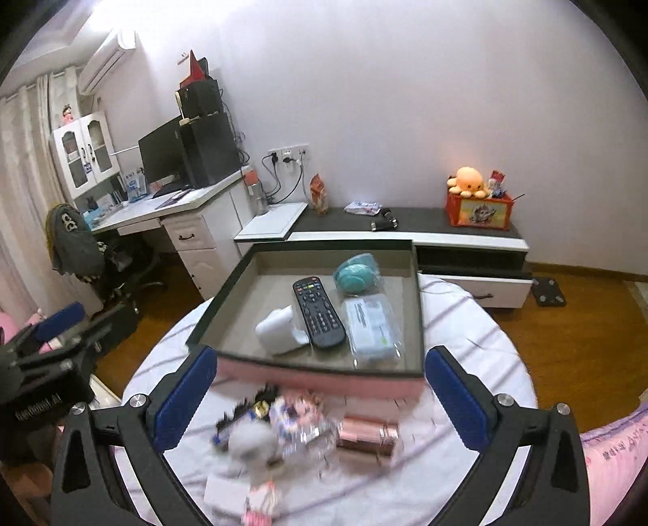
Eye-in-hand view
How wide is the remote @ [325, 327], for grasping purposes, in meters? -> around 0.042 m
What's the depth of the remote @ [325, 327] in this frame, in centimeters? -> around 31.0 cm
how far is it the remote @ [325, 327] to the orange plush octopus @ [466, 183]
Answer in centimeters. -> around 103.2 cm
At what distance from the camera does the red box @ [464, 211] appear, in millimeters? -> around 999 mm
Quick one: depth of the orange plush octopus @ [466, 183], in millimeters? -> around 931 mm
